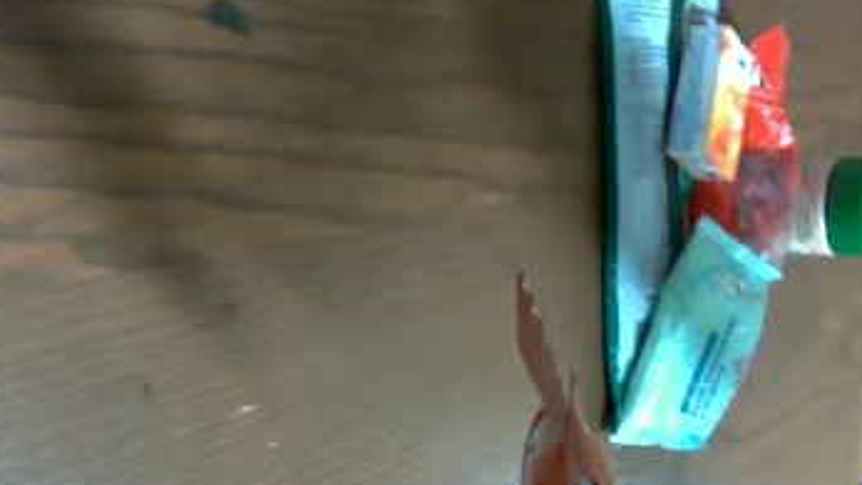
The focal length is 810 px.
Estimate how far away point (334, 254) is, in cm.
29.6
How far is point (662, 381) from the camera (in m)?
0.449
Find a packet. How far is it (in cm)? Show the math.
Location: (706, 329)
Edge pixels: (662, 445), (737, 243)
Apparent span = √((737 − 662)² + (445 − 243)²) = 215 px
Actual span ≈ 12.3 cm
Distance = focal length × actual span / apparent span = 810 × 12.3 / 215 = 46.3 cm
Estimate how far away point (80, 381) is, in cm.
23.0
